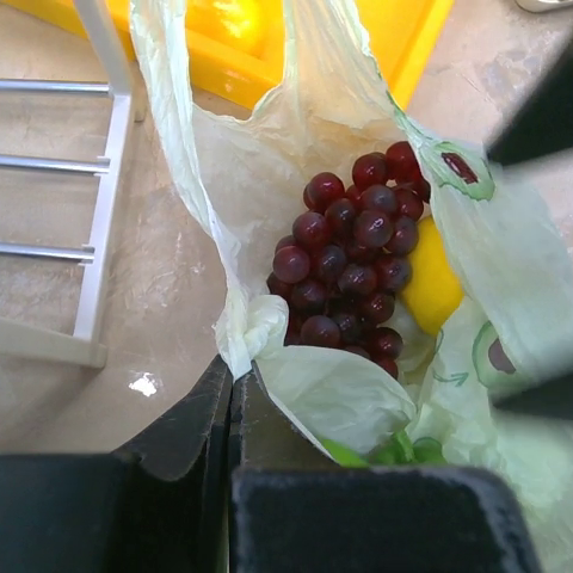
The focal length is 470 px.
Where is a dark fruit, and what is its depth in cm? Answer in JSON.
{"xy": [290, 262], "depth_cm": 25.4}
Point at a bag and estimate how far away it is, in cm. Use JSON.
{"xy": [239, 172], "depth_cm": 26.7}
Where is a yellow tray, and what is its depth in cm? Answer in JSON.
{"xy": [236, 53], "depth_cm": 27.2}
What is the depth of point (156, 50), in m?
0.183
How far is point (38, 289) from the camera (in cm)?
30.4
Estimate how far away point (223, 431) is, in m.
0.089
